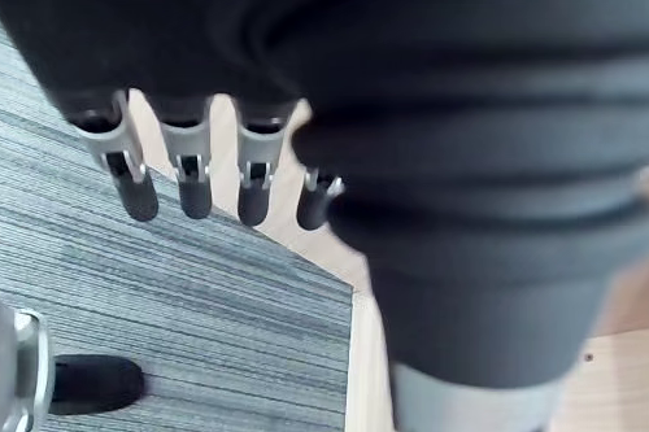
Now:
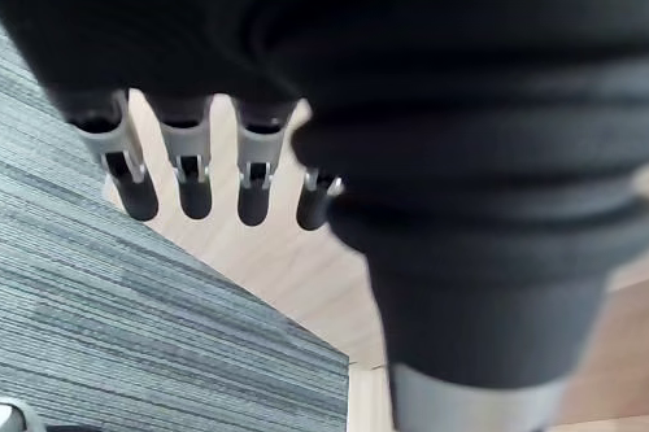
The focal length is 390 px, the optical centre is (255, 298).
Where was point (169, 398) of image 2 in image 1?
[186, 326]
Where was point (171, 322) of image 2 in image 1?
[184, 259]
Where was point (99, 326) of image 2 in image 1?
[119, 264]
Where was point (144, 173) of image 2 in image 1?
on the gripper
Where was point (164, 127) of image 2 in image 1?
on the gripper
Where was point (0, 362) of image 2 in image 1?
[39, 297]
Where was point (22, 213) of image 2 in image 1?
[41, 164]
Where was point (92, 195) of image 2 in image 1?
hidden
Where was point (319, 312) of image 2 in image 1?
[318, 242]
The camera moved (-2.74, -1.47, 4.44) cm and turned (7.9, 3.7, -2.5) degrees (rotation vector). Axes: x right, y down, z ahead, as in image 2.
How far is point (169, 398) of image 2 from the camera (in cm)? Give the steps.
Match in image 1: (186, 326)
Lens distortion: small
Corrected for the turn = (186, 326) rotated by (-7.9, -3.7, 2.5) degrees = (156, 378)
Shift in y = 378 - 398 = -20 px
Pixels from centre = 378 - 298 = 80 px
Depth = (focal length × move down - pixels from centre × move ahead) / shift = (390 × (-1.47) - 80 × 4.44) / (-20) = (-573.3 - 355.2) / (-20) = -928.5 / (-20) = 46.4 cm
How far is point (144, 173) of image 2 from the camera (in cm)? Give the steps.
Match in image 1: it moves with the camera, so can't triangulate
Depth by eye ≈ 13.9 cm
